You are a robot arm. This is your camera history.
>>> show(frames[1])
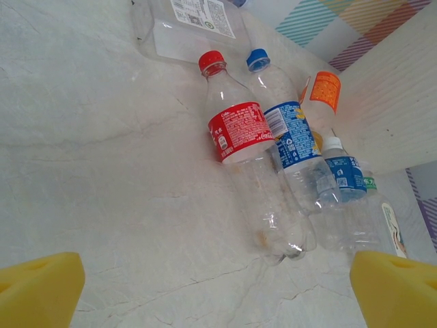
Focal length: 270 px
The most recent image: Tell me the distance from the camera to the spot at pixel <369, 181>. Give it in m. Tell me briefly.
Around 0.397 m.
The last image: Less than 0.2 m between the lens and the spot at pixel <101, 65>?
nope
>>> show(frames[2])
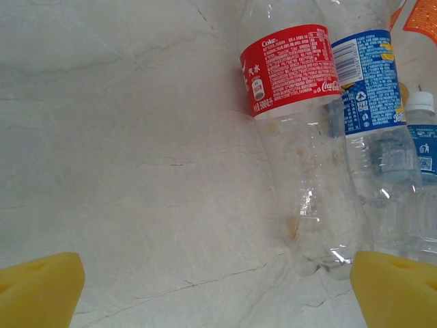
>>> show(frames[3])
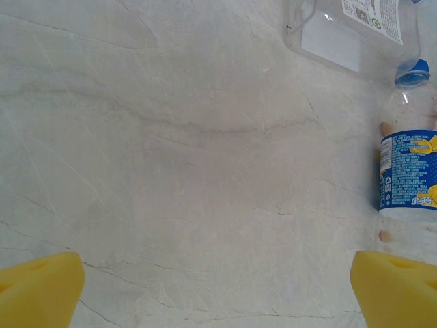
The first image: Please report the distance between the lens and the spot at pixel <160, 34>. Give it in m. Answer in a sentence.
I'd estimate 0.285 m.
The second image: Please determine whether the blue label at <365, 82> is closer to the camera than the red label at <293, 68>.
nope
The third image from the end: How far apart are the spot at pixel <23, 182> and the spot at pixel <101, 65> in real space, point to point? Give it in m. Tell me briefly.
approx 0.138 m
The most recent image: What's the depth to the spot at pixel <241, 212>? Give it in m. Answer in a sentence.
The depth is 0.215 m.
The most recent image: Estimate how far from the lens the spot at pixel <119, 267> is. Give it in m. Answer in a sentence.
The camera is 0.172 m from the spot at pixel <119, 267>.
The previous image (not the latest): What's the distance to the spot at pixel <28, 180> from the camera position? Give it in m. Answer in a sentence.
I'd estimate 0.139 m.
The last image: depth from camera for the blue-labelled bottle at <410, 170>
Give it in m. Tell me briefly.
0.250 m from the camera.
